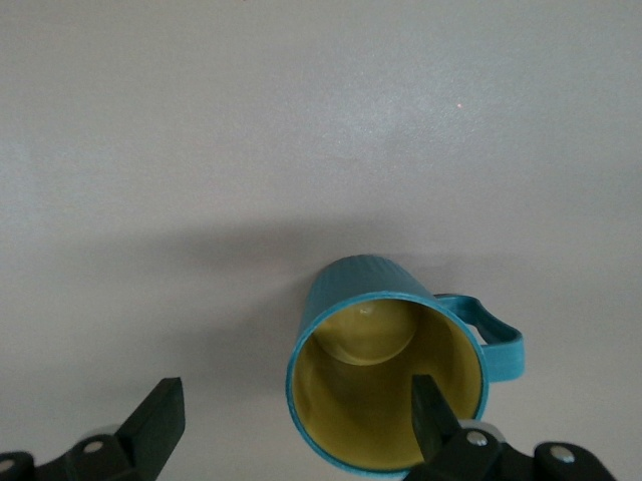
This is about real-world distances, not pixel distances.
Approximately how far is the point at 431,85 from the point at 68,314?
26.9 centimetres

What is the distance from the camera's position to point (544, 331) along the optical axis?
9.73 inches

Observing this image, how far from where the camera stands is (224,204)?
0.781ft

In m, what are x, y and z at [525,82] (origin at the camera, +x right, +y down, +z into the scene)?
(0.117, -0.092, 0.223)

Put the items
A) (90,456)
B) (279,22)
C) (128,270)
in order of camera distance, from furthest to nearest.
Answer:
(128,270)
(279,22)
(90,456)

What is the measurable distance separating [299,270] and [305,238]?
2.0cm

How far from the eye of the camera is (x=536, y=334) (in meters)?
0.248

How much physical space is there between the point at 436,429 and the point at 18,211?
269mm

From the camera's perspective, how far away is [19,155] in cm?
23.6

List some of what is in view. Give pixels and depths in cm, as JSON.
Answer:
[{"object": "cup", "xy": [385, 385], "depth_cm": 22.5}]

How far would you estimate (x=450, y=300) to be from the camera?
0.226 meters

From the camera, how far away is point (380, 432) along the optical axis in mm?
186

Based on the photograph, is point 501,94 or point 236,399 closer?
point 501,94

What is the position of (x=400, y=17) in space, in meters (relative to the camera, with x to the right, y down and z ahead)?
(0.044, -0.128, 0.218)

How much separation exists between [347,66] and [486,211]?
0.119 meters

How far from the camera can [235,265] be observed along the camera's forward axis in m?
0.244

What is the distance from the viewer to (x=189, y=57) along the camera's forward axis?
22.4 cm

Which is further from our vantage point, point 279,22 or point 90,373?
point 90,373
